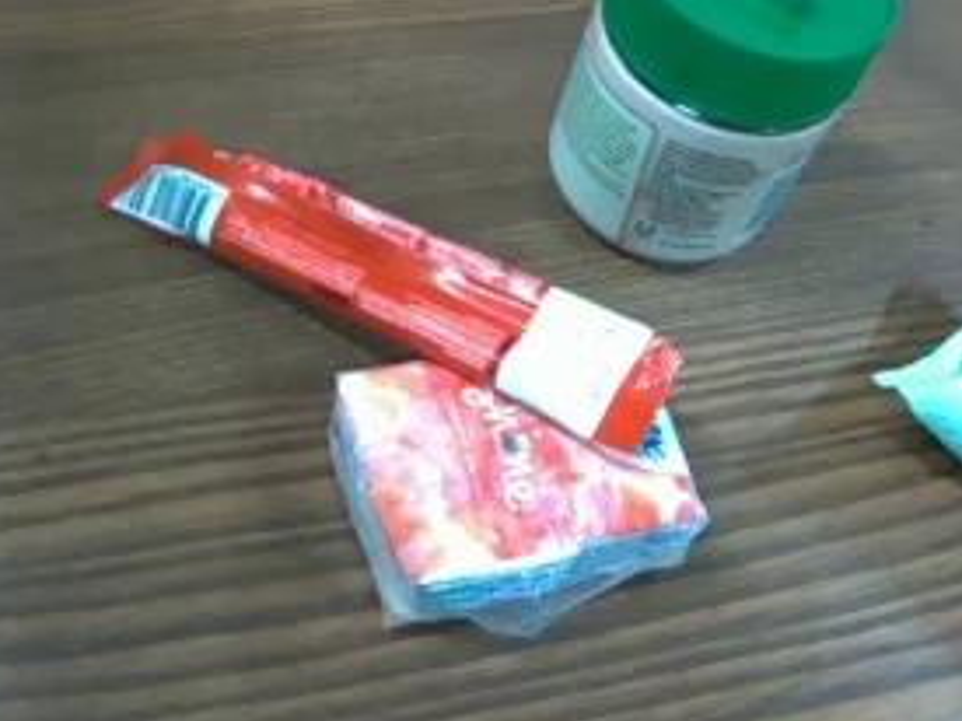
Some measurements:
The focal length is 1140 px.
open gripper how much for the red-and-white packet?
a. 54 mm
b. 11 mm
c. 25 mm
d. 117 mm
c
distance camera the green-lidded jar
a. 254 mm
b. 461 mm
a
